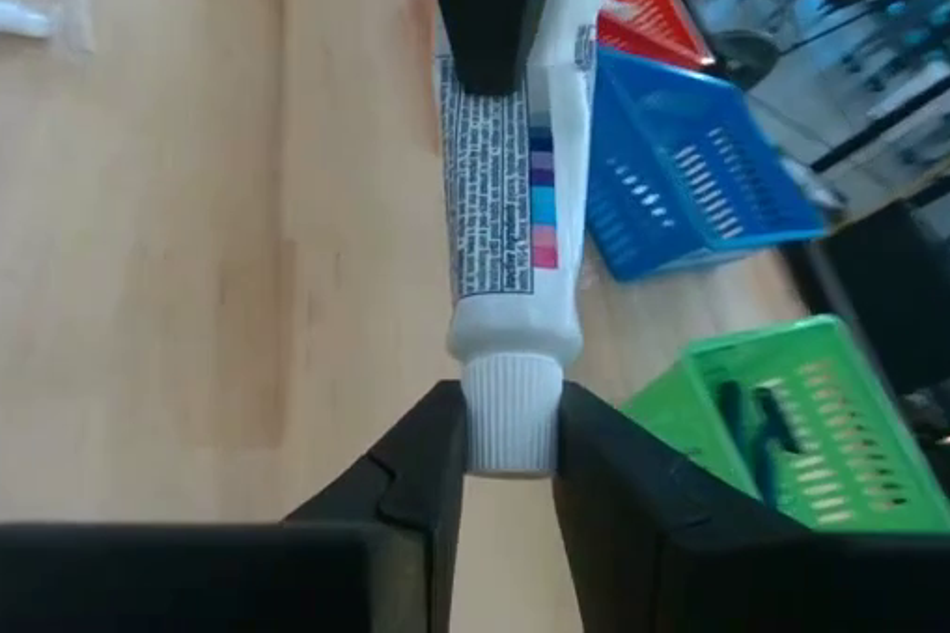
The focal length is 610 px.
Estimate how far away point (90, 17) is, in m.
0.20
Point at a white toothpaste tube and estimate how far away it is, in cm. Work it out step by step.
Location: (516, 137)
Opposite edges: (448, 212), (582, 221)
Apparent span = sqrt((582 - 448)**2 + (221 - 212)**2) = 134 px
Physical span ~ 2.4 cm
Depth = focal length * physical span / apparent span = 610 * 2.4 / 134 = 10.9 cm
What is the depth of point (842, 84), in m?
3.08
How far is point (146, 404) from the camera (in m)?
0.16
